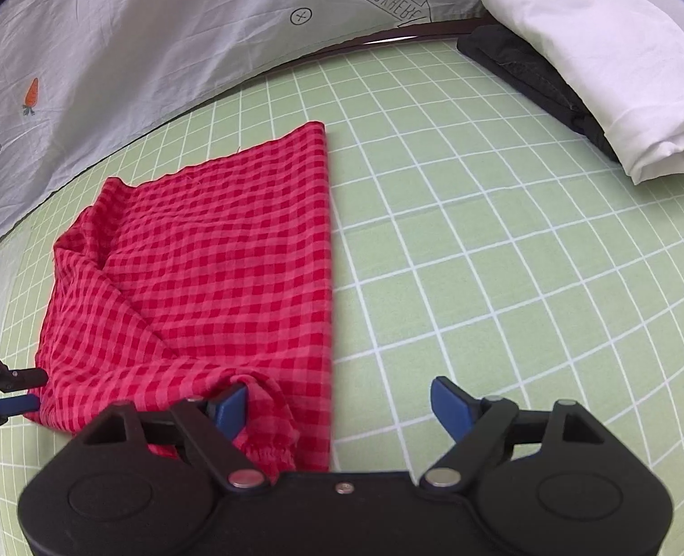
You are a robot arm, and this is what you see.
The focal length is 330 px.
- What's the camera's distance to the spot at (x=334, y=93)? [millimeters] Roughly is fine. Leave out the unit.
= 351
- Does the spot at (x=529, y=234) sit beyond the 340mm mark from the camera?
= Nope.
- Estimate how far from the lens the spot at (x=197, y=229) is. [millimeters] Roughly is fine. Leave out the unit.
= 263
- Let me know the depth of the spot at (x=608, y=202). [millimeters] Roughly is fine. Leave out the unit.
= 216
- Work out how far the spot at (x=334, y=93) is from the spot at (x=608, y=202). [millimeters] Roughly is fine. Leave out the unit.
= 312
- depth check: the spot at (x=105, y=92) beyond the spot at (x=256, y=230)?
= Yep.
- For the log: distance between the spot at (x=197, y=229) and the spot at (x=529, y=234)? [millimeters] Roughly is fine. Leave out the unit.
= 264
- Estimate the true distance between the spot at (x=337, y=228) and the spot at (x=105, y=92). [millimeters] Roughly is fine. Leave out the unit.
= 434
